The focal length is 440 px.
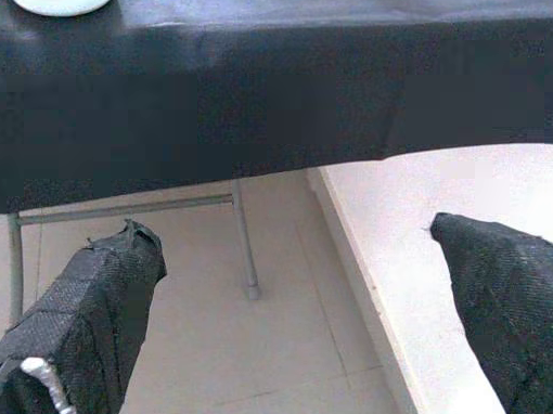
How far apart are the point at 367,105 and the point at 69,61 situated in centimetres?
21.1

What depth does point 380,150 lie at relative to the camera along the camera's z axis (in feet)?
1.229

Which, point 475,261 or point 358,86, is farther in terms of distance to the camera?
point 358,86

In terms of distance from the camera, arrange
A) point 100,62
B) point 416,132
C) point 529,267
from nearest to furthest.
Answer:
point 529,267
point 100,62
point 416,132

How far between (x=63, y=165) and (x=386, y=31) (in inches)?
9.88

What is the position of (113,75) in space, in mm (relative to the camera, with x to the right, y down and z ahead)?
(-106, -86, 284)

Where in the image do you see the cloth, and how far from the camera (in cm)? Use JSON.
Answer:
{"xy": [246, 88], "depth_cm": 30.8}

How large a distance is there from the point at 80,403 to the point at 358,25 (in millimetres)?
291

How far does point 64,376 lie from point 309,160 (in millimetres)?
316

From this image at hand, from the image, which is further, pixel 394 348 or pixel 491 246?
pixel 394 348

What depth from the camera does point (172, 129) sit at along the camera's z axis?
0.320 metres

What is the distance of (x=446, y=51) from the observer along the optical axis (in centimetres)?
32.0

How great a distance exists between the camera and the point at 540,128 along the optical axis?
0.390 metres

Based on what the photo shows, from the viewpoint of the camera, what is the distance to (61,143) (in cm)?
30.9

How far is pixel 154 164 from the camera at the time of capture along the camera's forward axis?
339 mm

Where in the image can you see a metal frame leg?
(243, 241)

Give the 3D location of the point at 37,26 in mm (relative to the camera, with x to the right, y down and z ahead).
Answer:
(-149, -113, 270)

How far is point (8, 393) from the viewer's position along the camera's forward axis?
57 mm

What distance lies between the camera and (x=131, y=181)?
0.348 metres
